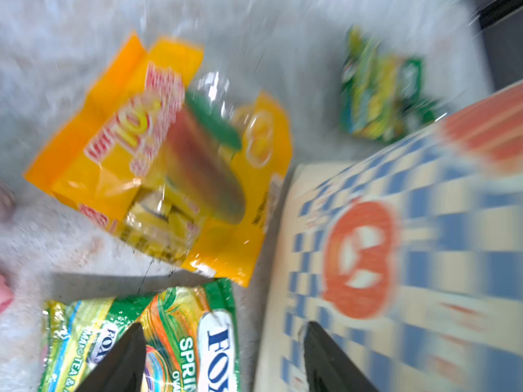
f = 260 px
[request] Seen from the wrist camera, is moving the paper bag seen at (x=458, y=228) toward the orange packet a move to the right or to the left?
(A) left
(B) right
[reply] (A) left
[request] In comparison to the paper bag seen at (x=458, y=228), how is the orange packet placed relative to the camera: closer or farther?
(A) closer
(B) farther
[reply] (B) farther
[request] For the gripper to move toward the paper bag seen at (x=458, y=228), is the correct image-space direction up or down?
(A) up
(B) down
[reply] (A) up
